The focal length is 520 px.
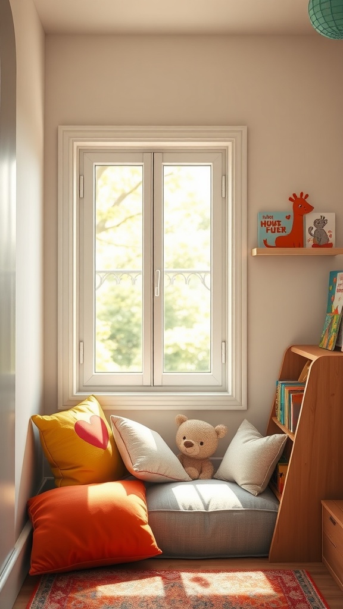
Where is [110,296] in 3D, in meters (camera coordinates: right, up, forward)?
(-0.35, 0.05, 2.98)

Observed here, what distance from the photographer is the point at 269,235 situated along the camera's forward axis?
2.84 m

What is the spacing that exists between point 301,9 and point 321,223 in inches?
42.0

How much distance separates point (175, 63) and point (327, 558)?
257cm

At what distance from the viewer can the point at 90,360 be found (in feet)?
9.68

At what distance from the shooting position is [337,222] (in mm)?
2857

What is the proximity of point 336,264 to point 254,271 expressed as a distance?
0.46 metres

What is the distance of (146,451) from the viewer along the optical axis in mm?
2508

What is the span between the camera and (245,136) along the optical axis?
2824 mm

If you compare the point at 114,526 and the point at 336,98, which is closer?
the point at 114,526

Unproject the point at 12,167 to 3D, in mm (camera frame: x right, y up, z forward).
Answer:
(-638, 552, 2100)

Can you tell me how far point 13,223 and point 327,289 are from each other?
1.71m

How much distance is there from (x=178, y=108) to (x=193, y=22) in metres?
0.43

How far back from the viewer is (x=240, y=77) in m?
2.85

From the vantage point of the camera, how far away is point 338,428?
2.27 meters

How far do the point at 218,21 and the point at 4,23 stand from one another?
117cm

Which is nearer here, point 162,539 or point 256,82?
point 162,539

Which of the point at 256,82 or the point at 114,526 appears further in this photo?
the point at 256,82

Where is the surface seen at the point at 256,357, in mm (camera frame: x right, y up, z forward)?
(471, -290, 2877)

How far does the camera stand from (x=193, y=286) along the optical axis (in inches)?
117

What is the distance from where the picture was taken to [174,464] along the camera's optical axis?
8.41 ft
